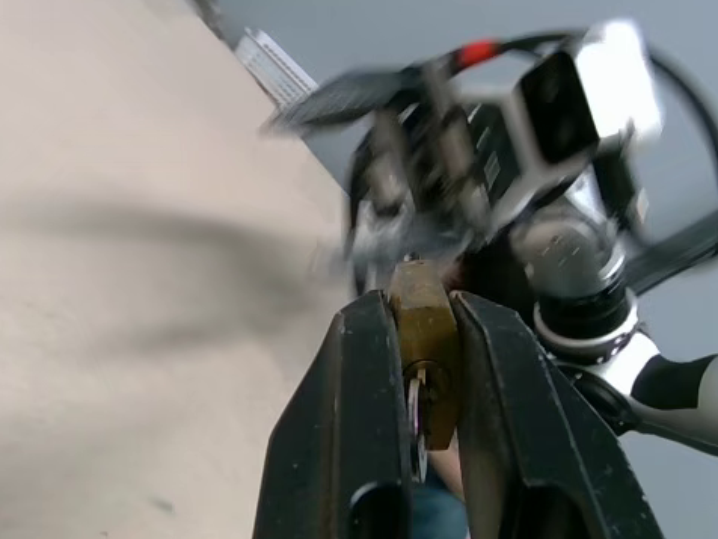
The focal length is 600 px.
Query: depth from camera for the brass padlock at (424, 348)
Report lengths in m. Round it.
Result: 0.09 meters from the camera.
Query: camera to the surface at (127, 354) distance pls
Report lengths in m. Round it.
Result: Maybe 0.25 meters.
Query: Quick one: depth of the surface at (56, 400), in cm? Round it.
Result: Somewhere near 20 centimeters.
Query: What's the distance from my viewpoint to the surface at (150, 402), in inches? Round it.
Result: It's roughly 9 inches from the lens.
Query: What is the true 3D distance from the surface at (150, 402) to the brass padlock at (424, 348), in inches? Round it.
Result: 7 inches
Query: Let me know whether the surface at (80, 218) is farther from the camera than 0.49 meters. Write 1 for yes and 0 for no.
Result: 0
